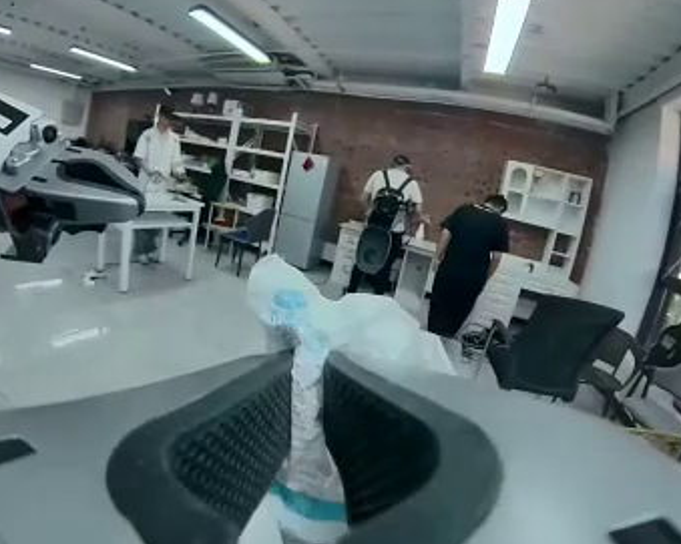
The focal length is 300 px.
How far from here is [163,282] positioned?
10.456 feet

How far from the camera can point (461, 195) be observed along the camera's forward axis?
4.48 metres

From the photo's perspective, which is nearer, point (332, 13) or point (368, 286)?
point (332, 13)

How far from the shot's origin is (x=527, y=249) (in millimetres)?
4281

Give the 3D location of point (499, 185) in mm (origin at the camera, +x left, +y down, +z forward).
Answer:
(-2436, -1213, 4261)

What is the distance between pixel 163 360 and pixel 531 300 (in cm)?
459.7

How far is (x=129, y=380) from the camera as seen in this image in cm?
175.9

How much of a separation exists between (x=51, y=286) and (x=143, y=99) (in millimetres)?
6234

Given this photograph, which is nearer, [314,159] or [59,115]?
[314,159]

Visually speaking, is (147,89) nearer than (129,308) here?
No

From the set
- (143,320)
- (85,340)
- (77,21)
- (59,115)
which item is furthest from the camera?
(59,115)

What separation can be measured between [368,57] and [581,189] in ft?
12.30

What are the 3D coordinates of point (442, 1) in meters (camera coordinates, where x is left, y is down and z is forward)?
(-1.115, -2.591, 2.202)

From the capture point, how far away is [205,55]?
4.31 metres

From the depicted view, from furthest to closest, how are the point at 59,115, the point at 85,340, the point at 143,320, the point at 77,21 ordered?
the point at 59,115 → the point at 77,21 → the point at 143,320 → the point at 85,340

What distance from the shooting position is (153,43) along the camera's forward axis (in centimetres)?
395.8

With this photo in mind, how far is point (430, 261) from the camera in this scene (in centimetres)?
435.8

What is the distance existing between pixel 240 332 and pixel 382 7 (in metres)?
3.70

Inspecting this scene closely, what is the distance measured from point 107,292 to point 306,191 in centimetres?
302.0

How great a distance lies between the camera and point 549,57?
2.74 m

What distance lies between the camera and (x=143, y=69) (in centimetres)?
515.3

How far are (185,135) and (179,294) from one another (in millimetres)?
3893

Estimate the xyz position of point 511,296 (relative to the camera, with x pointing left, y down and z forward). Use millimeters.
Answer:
(-2217, 377, 3821)
